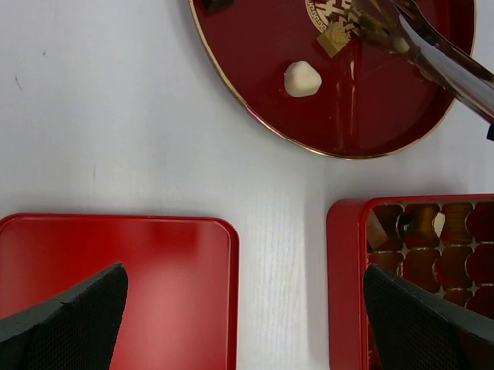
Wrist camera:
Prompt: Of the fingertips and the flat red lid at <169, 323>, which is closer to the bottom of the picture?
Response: The flat red lid at <169, 323> is nearer the bottom of the picture than the fingertips.

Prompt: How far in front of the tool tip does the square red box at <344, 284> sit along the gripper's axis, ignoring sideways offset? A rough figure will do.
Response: 10 centimeters forward.

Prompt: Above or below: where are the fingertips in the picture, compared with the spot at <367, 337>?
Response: The fingertips appear above the spot at <367, 337> in the picture.

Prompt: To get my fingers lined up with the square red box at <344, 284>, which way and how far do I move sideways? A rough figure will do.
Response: Close to 9 centimeters right.

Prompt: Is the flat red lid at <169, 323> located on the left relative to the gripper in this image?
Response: yes

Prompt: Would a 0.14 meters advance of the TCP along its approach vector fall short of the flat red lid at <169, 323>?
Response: no

